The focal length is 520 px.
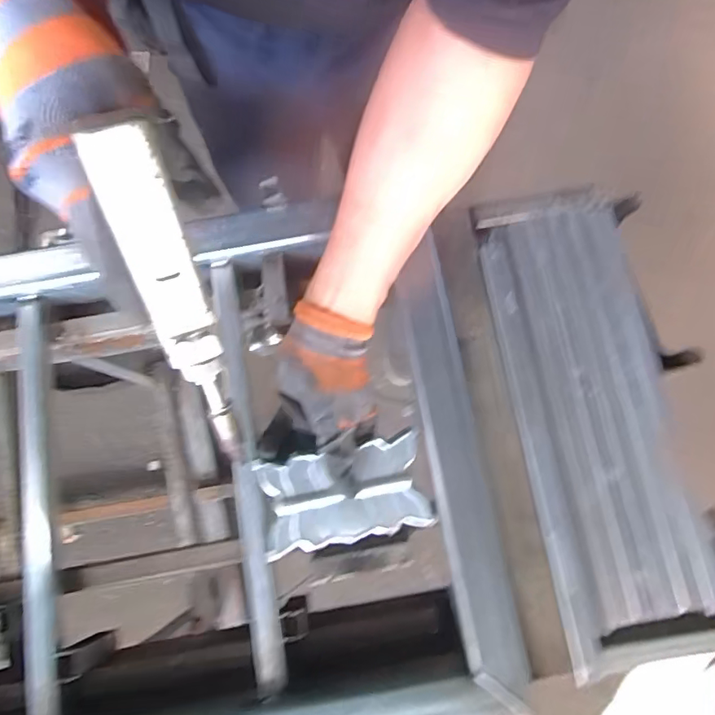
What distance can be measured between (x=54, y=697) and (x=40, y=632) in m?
0.053

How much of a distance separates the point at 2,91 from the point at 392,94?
9.22 inches

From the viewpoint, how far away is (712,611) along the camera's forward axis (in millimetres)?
437

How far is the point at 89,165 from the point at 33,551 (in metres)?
0.347

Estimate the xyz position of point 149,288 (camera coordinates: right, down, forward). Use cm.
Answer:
(-11.1, -3.7, 27.5)

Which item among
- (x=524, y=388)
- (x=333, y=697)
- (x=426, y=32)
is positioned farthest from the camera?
(x=524, y=388)

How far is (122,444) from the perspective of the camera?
4.110 ft

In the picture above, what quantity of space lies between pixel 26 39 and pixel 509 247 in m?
0.397

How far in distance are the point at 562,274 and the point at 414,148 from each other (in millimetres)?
228

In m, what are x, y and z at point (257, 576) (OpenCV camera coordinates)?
(-0.082, 0.180, 0.426)

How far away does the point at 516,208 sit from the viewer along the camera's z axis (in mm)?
507

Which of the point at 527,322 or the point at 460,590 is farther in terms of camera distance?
the point at 527,322

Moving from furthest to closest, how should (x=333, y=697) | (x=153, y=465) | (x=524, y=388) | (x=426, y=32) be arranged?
(x=153, y=465) → (x=524, y=388) → (x=333, y=697) → (x=426, y=32)

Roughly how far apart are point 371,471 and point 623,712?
4.501 feet

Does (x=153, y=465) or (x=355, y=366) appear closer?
(x=355, y=366)

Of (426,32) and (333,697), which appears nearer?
(426,32)

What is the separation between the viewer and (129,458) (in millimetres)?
1256

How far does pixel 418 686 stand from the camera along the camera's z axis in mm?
395

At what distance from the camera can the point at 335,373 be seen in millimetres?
410

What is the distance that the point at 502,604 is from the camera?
0.406 metres

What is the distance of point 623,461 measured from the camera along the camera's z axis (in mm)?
463

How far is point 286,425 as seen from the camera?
0.463 metres

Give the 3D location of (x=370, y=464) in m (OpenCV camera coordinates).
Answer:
(0.011, 0.091, 0.440)
